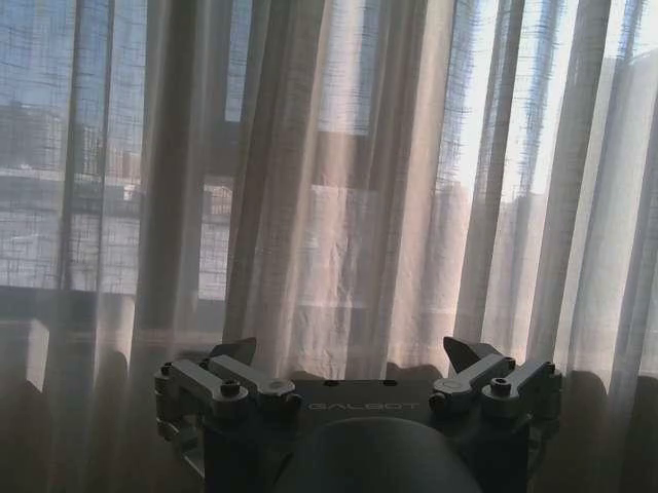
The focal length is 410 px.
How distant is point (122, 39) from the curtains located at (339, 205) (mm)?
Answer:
~509 mm
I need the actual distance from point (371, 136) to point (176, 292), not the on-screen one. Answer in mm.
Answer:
~497 mm
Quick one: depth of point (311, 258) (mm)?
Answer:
~840 mm
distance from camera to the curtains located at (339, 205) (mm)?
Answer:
~832 mm
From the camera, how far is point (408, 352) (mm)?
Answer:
~889 mm
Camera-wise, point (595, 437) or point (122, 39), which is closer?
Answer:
point (122, 39)
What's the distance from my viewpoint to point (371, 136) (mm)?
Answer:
~819 mm
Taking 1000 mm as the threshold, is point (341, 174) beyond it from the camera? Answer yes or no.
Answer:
no
